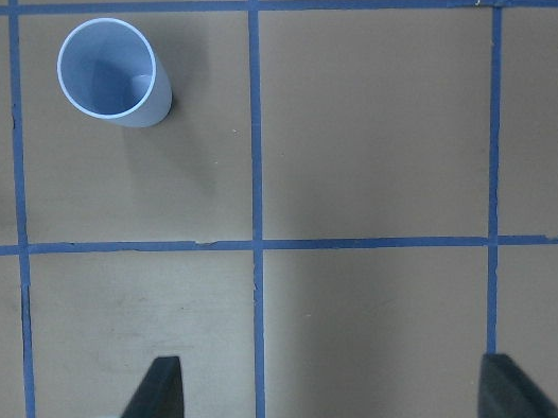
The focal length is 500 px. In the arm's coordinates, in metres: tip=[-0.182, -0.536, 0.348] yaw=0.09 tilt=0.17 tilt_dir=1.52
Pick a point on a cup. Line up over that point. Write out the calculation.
Cup: pixel (114, 84)
Where the gripper would land: (305, 271)
Error right in the image ~ -0.182 m
Error up in the image ~ 0.186 m
Image right, in the arm's axes = (cos(yaw), sin(yaw)) = (cos(0.09), sin(0.09)) = (0.996, 0.090)
Image up, in the arm's axes = (-sin(yaw), cos(yaw)) = (-0.090, 0.996)
Move = error right * image right + error up * image up = -0.182 * (0.996, 0.090) + 0.186 * (-0.090, 0.996) = (-0.198, 0.169) m
Target = tip + move = (-0.182, -0.536) + (-0.198, 0.169) = (-0.380, -0.367) m
Distance to move = sqrt((-0.198)**2 + 0.169**2) = 0.260 m
Already lined up (within 0.02 m)? 0.260 >= 0.02, so no
